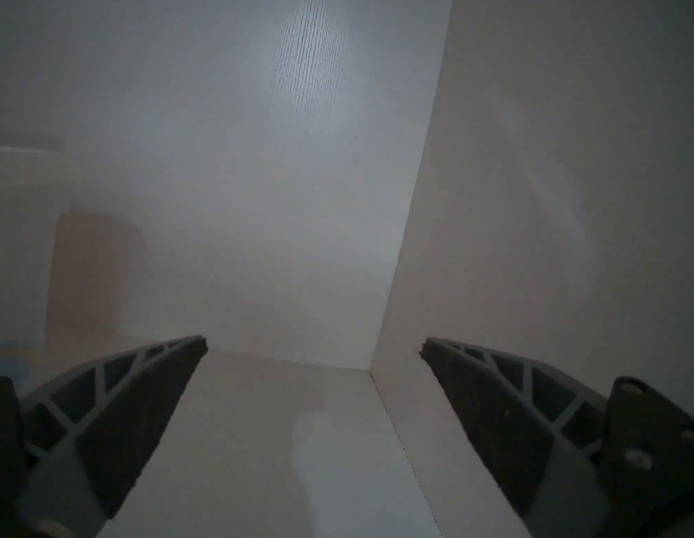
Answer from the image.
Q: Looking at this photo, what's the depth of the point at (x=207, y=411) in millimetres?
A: 356mm
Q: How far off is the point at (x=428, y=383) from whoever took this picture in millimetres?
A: 354mm
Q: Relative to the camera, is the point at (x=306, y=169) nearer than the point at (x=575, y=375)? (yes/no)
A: no
